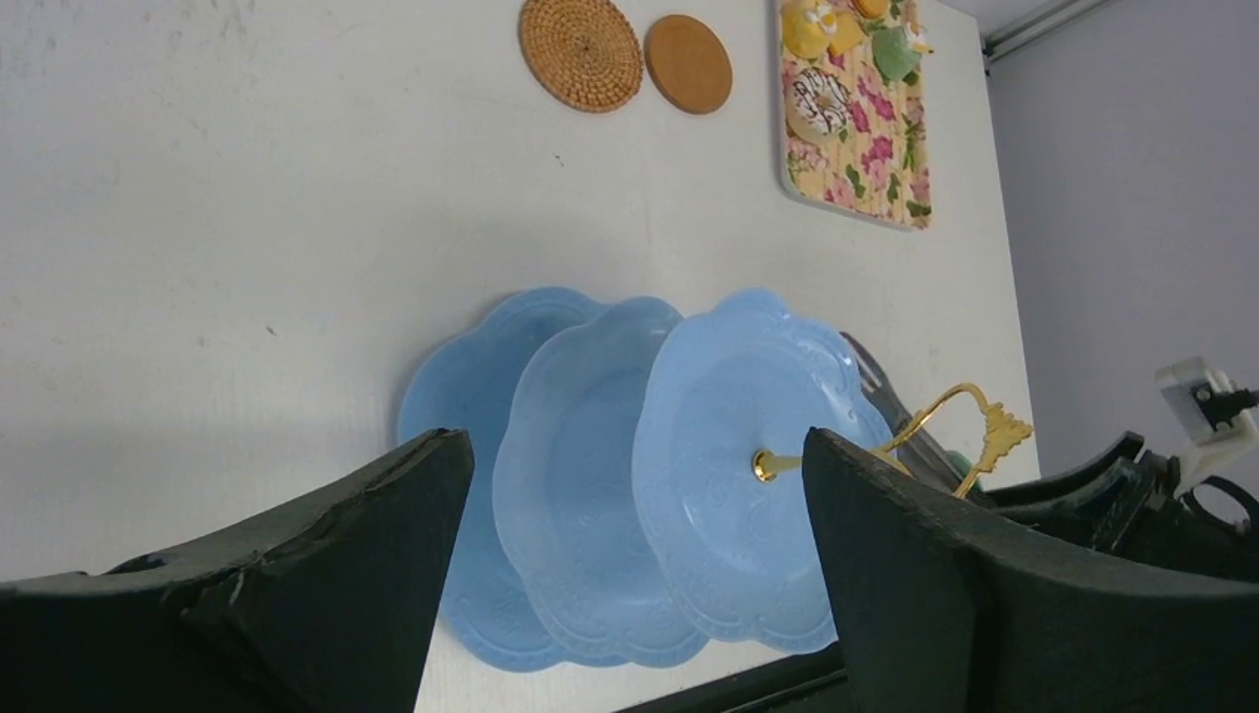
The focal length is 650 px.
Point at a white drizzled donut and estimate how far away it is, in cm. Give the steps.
Position in the image: (820, 115)
Edge pixels: (818, 70), (818, 143)
Size in pixels = 143 - 70 = 73 px
Physical size ≈ 7.2 cm
Depth = focal length · physical size / size in pixels = 650 · 7.2 / 73 = 64.1 cm
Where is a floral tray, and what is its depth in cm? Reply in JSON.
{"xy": [858, 174], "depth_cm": 64.9}
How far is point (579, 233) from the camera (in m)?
0.479
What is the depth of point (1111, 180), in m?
0.756
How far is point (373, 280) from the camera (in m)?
0.400
